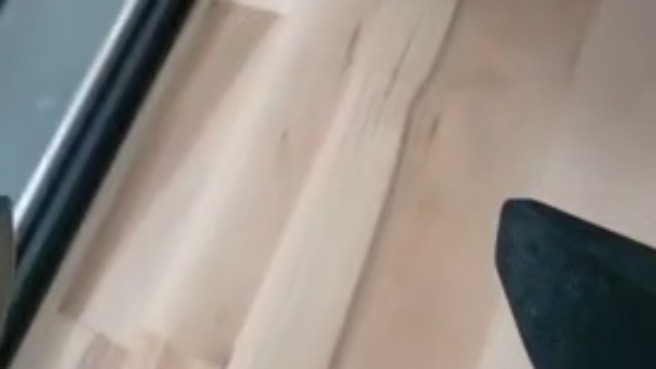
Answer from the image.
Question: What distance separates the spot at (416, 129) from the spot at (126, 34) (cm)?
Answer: I get 15.4 cm.

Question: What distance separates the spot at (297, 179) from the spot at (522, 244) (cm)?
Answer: I get 24.0 cm.

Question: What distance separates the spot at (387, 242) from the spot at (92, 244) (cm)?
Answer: I get 13.7 cm.

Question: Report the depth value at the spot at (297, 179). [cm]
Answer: Roughly 34.5 cm.

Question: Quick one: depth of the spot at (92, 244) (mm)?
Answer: The camera is 359 mm from the spot at (92, 244).

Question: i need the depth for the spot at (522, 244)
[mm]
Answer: The depth is 108 mm.

